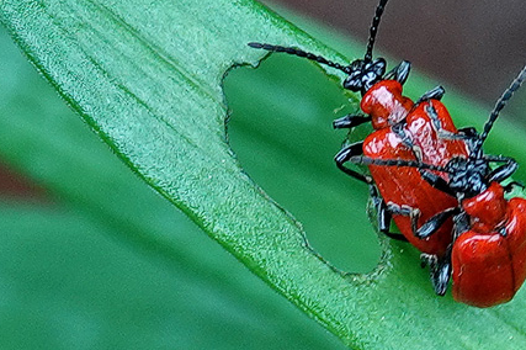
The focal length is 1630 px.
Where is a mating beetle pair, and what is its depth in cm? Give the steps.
Position in the image: (434, 178)
Opposite edges: (290, 46), (511, 296)
Span in the image = sqrt((511 - 290)**2 + (296 - 46)**2) = 334 px
Physical span ~ 1.2 cm
Depth = focal length * physical span / span in the image = 1630 * 1.2 / 334 = 5.9 cm
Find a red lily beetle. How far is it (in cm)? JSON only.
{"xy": [396, 141], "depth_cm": 6.0}
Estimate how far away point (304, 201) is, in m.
0.059
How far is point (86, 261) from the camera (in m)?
0.078
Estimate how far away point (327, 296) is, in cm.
5.0
